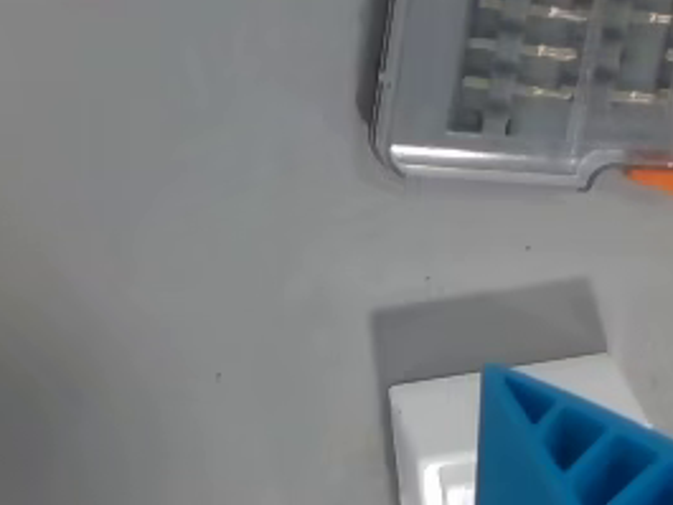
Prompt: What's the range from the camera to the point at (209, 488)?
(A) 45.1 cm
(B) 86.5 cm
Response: A

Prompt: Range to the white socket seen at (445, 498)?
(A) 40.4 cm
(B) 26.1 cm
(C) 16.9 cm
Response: A

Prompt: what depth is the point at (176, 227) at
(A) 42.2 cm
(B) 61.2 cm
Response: A

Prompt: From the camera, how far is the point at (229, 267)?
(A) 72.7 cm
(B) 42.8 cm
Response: B

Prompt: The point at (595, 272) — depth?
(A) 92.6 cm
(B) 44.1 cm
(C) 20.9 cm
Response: B

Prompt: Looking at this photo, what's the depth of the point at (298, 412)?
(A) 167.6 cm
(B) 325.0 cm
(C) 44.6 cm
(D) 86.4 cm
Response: C

